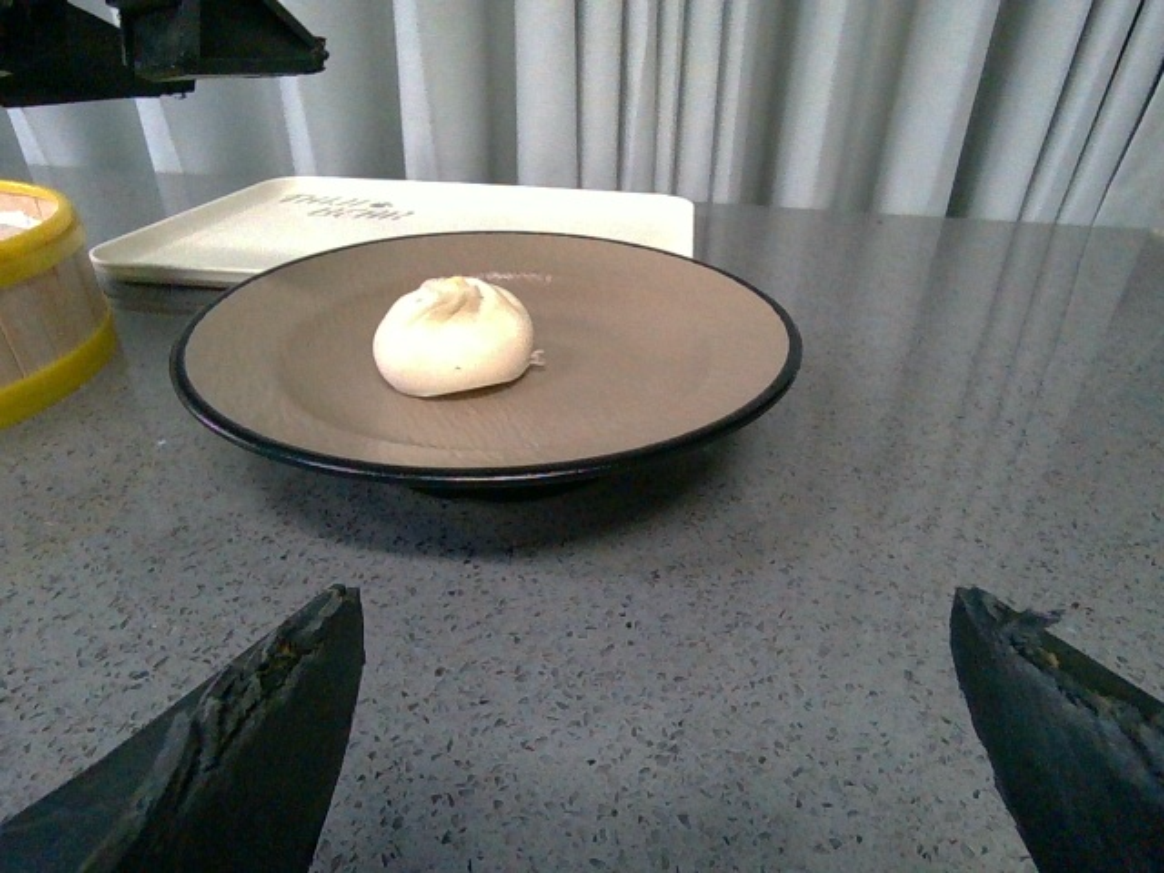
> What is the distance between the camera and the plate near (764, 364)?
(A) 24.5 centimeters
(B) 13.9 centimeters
A
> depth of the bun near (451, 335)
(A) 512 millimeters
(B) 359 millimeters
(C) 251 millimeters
C
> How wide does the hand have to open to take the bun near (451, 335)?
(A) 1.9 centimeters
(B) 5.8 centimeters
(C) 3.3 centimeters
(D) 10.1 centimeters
B
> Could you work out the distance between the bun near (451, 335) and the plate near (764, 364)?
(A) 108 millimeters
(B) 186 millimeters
A
